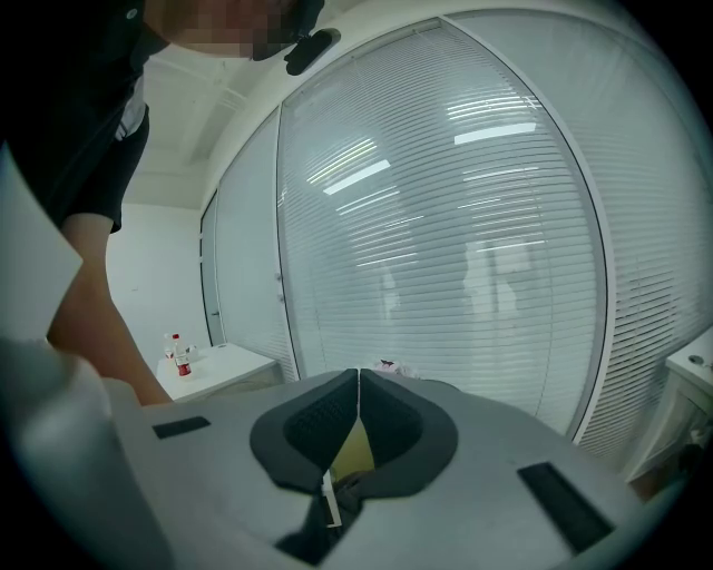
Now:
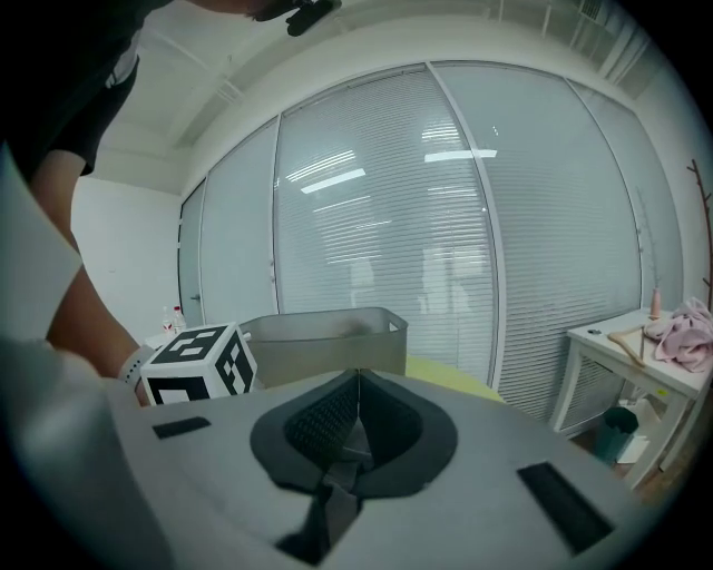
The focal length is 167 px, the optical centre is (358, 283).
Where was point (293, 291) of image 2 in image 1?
[307, 314]
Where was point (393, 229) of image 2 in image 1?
[447, 219]
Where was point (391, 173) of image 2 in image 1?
[431, 136]
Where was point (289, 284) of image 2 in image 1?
[301, 305]
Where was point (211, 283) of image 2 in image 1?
[227, 299]
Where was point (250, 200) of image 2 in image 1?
[255, 205]
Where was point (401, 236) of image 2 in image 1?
[461, 229]
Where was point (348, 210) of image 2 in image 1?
[372, 197]
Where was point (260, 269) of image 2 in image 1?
[269, 286]
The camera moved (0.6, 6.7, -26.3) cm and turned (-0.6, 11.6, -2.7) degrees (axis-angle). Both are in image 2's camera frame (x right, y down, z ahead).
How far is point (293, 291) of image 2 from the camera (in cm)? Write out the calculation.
Same point in image 1: (307, 314)
Lens distortion: small
Corrected for the turn = (307, 314) rotated by (0.6, -11.6, 2.7) degrees = (266, 311)
Shift in x = 266 - 293 = -27 px
Pixels from centre = 266 - 358 = -92 px
Depth = (focal length * move right - pixels from centre * move ahead) / shift = (167 * 0.6 - (-92) * (-26.3)) / (-27) = (100.2 - 2419.6) / (-27) = -2319.4 / (-27) = 85.9 cm
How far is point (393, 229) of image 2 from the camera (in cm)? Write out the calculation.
Same point in image 1: (447, 219)
Lens distortion: too large to triangulate
Estimated depth ~ 69.7 cm
